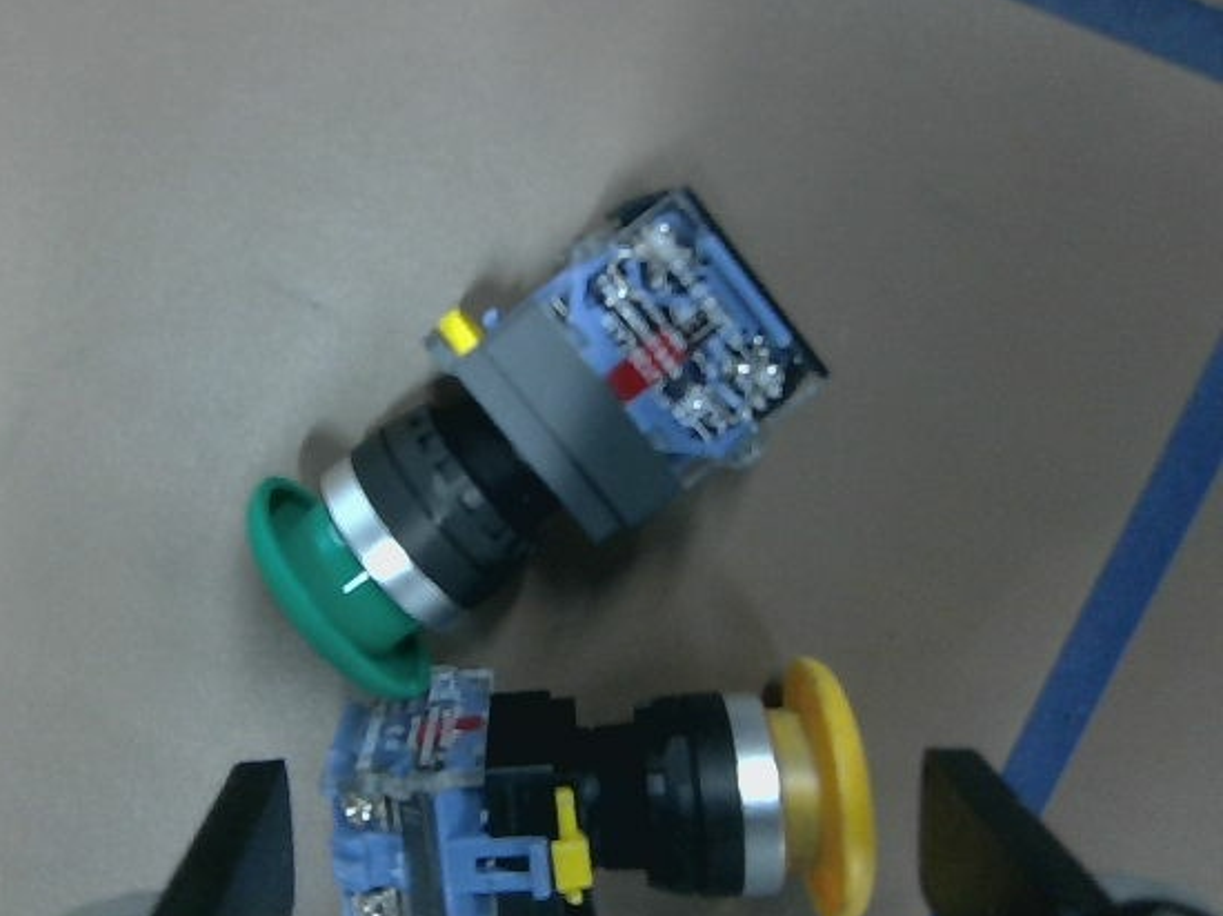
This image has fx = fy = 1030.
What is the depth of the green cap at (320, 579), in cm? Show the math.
Real span ≈ 3.7 cm
Edge pixels: (254, 496), (412, 694)
Span in the image = sqrt((412 - 254)^2 + (694 - 496)^2) = 253 px
Distance from the camera = focal length * real span / span in the image = 1030 * 3.7 / 253 = 15.1 cm
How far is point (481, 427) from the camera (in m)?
0.148
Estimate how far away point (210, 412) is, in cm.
17.1
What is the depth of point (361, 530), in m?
0.146
